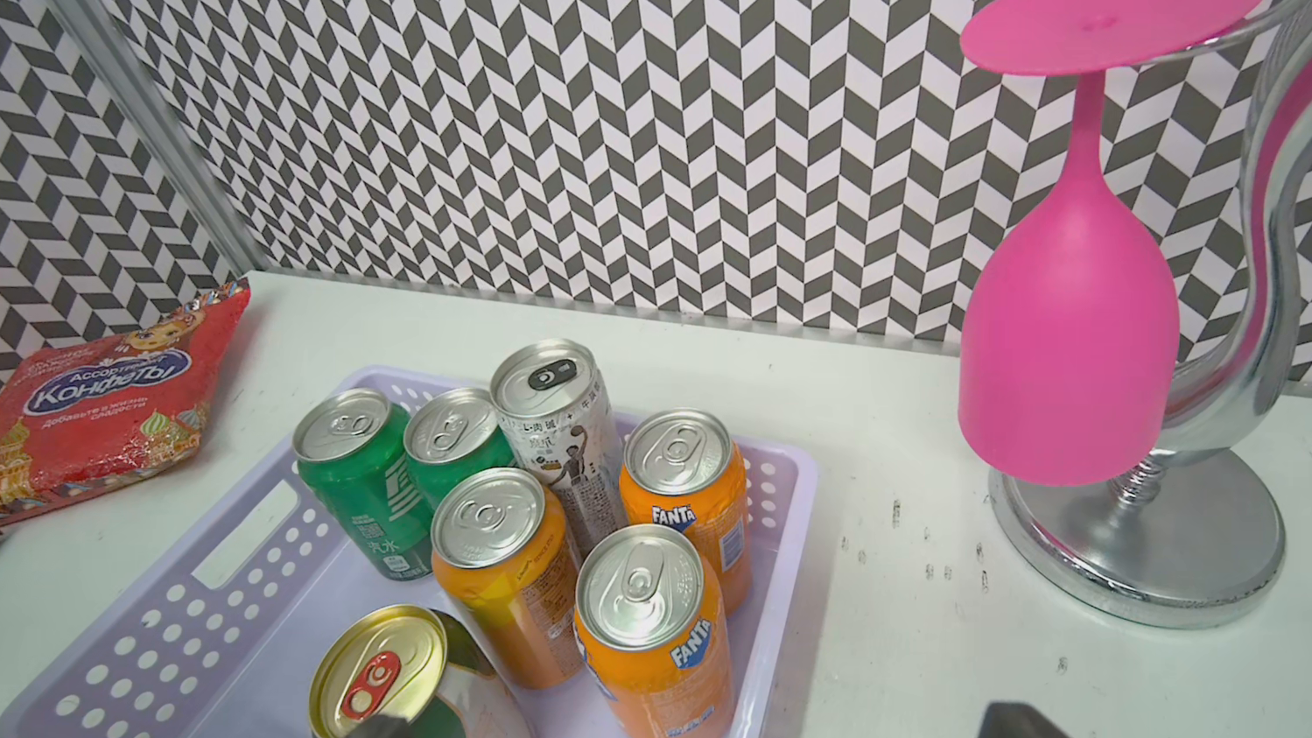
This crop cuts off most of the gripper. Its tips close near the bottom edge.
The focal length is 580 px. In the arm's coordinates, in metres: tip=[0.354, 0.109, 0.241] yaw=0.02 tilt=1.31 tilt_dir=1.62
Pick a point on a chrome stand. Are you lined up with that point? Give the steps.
Chrome stand: pixel (1140, 563)
Where the gripper would land if lowered vertically: below the picture
Gap right in the picture ≈ 0.240 m
Gap up in the picture ≈ 0.148 m
Picture right, in the arm's axes = (cos(yaw), sin(yaw)) = (cos(0.02), sin(0.02)) = (1.000, 0.020)
Picture up, in the arm's axes = (-sin(yaw), cos(yaw)) = (-0.020, 1.000)
Move = gap right * picture right + gap up * picture up = 0.240 * (1.000, 0.020) + 0.148 * (-0.020, 1.000) = (0.237, 0.153) m
Target = tip + move = (0.354, 0.109) + (0.237, 0.153) = (0.591, 0.262) m
Length of the move = sqrt(0.237^2 + 0.153^2) = 0.282 m
Lined up (within 0.02 m)? 0.282 >= 0.02, so no
